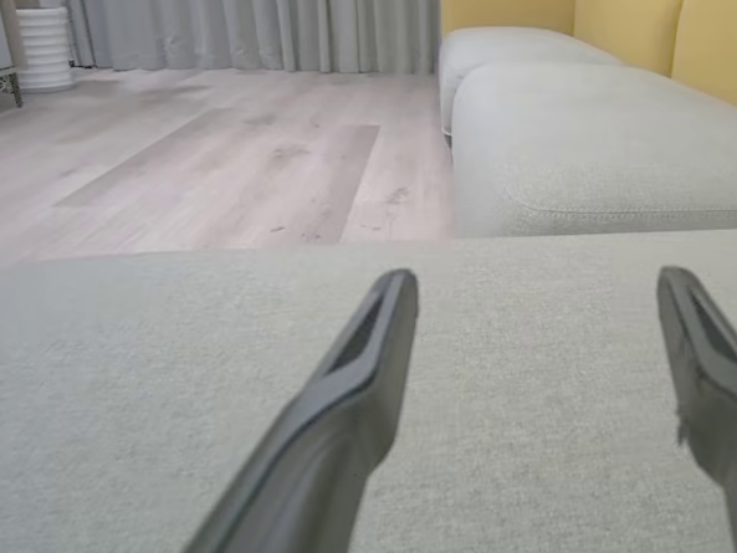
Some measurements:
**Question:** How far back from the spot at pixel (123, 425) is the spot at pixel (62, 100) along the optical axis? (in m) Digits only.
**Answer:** 2.62

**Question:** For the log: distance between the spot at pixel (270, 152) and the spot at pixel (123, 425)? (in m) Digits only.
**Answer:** 1.85

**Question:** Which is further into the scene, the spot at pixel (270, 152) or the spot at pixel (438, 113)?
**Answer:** spot at pixel (438, 113)

